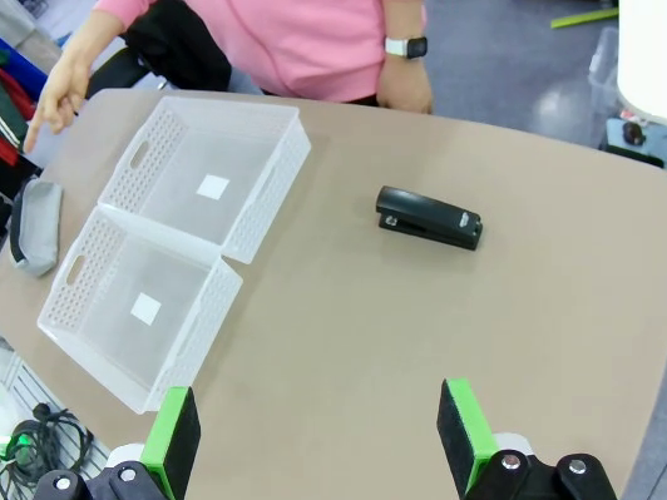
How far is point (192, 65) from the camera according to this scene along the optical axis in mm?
1976

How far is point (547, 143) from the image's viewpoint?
0.507 meters

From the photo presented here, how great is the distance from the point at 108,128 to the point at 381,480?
0.858 metres

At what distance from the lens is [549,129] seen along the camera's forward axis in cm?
153.9

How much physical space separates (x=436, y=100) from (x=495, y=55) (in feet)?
1.177

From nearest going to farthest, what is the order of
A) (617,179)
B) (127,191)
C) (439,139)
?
(617,179) < (439,139) < (127,191)

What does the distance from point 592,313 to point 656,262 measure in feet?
0.323

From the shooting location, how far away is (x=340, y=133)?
24.62 inches

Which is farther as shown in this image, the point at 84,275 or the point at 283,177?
the point at 84,275

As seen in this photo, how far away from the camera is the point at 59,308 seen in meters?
0.622

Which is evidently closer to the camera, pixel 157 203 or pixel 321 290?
pixel 321 290

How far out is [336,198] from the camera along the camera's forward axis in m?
0.583

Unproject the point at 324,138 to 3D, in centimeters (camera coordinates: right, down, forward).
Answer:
(-1.3, -15.8, 63.2)

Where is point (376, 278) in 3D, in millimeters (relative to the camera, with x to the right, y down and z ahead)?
(49, 33, 517)

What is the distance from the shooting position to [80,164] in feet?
2.815

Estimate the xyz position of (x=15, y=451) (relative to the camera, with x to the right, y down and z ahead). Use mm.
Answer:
(-671, 426, 729)

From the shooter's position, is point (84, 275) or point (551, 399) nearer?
point (551, 399)

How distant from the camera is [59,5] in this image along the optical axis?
4.007 metres

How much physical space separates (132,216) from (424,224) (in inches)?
15.85

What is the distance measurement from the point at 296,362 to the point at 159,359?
20.4 cm

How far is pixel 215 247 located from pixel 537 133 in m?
1.434

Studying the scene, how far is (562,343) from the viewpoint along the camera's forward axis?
0.414 metres

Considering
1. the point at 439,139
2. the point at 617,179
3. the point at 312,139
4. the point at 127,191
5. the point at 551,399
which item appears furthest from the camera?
the point at 127,191
